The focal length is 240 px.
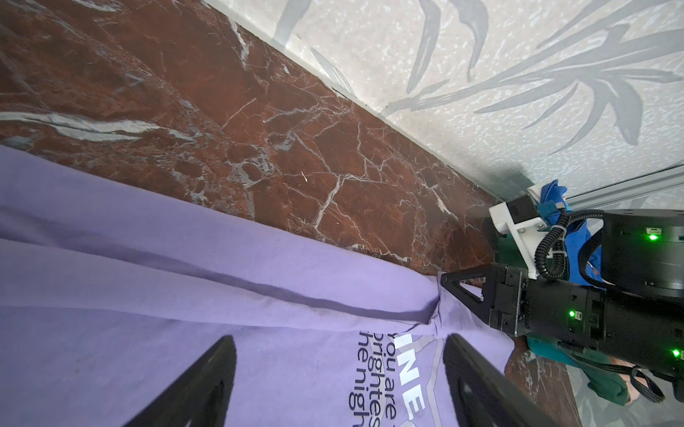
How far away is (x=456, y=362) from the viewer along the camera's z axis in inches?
3.32

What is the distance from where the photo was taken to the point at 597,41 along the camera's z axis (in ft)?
1.076

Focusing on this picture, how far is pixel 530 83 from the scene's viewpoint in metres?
0.386

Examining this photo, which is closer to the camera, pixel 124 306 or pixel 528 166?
pixel 124 306

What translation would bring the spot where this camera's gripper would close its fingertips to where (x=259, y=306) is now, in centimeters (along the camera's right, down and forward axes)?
(-6.9, 2.5, 11.3)

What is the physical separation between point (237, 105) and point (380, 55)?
0.226 meters

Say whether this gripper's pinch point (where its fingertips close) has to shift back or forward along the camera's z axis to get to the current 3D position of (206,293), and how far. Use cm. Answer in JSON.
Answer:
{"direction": "forward", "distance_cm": 9.3}

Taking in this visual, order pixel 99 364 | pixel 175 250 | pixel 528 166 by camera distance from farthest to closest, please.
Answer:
1. pixel 528 166
2. pixel 175 250
3. pixel 99 364

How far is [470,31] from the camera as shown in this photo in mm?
325

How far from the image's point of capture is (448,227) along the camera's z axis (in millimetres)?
431

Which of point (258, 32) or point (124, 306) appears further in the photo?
point (258, 32)

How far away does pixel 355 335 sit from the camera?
255mm

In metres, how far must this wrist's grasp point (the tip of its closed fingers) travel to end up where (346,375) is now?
0.173

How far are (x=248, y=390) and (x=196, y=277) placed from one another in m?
0.091

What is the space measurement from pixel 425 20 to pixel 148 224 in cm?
38.0

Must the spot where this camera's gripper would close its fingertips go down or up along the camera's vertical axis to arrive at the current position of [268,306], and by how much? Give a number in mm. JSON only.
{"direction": "down", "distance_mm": 26}

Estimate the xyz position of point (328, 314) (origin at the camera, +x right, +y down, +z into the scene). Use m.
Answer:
(-0.013, 0.097, 0.243)

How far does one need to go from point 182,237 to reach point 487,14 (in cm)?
42.1

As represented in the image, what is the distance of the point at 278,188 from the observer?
25.4 cm

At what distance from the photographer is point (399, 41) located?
0.338m

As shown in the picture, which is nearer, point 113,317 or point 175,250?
point 113,317

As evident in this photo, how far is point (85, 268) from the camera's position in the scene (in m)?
0.154

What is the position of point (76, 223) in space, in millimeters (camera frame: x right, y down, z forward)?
(-173, 7, 156)

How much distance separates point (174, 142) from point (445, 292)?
364 mm

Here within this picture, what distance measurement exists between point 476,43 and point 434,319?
1.190 ft

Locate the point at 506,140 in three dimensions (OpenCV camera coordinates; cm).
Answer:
(34.1, -13.9, 49.5)

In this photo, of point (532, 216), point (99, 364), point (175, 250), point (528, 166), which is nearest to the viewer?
point (99, 364)
